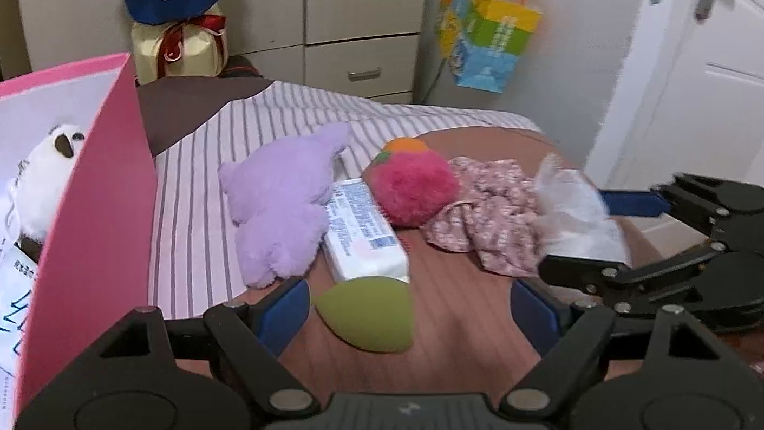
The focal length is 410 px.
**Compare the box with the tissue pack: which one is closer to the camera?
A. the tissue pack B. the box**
B. the box

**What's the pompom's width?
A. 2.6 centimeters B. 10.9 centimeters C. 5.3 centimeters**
C. 5.3 centimeters

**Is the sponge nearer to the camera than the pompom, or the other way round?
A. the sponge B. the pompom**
A. the sponge

